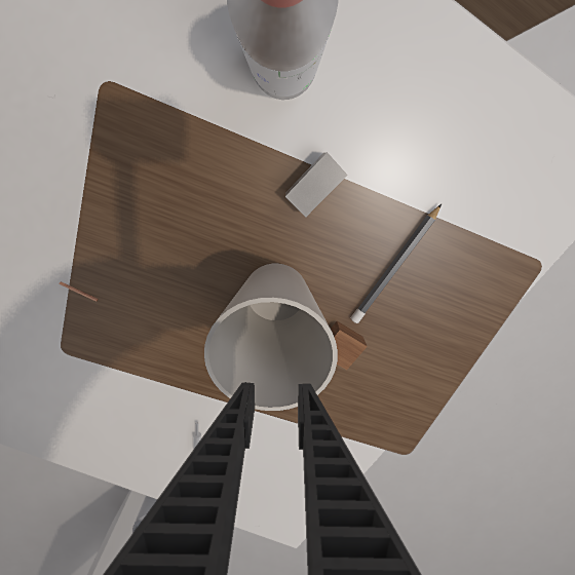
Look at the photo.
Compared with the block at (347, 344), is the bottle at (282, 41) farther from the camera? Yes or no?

no

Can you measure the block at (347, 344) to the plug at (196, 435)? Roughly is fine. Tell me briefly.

~21 cm

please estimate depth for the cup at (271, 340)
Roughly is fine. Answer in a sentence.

It's roughly 29 cm from the lens.

